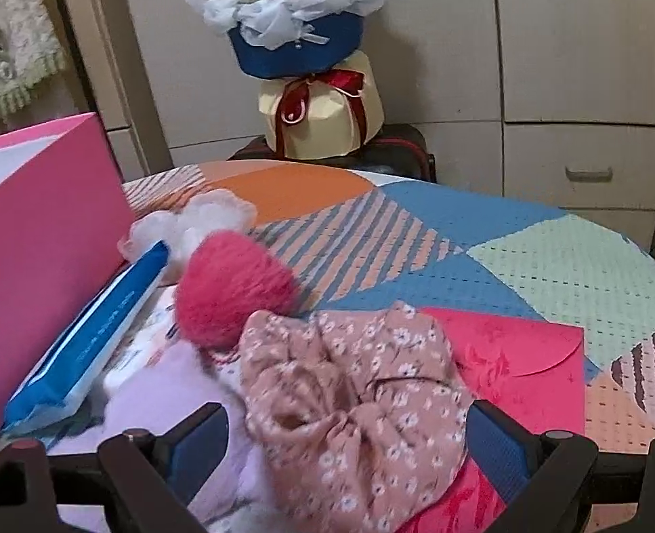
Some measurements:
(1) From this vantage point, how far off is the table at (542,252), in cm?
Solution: It's about 31.1 cm away.
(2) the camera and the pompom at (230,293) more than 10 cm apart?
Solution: yes
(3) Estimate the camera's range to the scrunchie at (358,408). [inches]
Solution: 7.2 in or so.
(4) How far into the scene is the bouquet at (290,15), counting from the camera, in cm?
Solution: I'd estimate 60.3 cm.
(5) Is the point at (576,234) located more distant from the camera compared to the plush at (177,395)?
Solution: yes
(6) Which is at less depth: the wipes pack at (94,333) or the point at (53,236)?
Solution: Looks like the wipes pack at (94,333).
